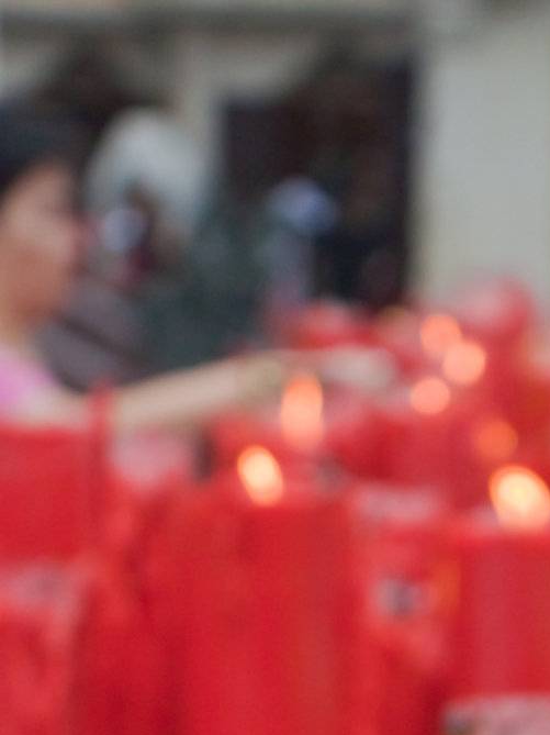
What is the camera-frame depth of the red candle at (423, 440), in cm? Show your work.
Opposite edges: (431, 372), (431, 492)
True size across the view ≈ 5.6 cm
Apparent size = 492 − 372 = 120 px
Focal length ≈ 9250 px
Distance = focal length × true size / apparent size = 9250 × 5.6 / 120 = 431.7 cm
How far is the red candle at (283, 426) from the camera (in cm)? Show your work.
Opposite edges: (211, 431), (375, 440)
True size across the view ≈ 7.0 cm
Apparent size = √((375 − 211)² + (440 − 431)²) = 164 px
Distance = focal length × true size / apparent size = 9250 × 7.0 / 164 = 394.8 cm
